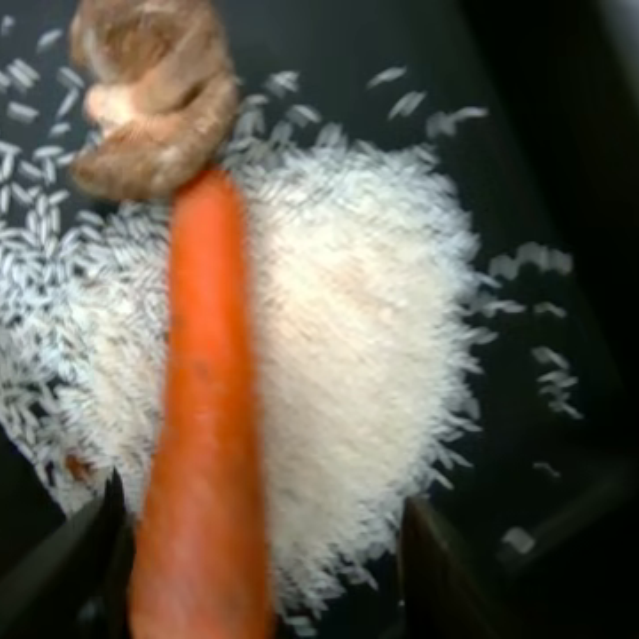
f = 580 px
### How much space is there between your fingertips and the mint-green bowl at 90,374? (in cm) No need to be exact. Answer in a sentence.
I can't find the mint-green bowl in this picture.

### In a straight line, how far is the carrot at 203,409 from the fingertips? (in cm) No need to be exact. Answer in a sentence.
It's 4 cm.

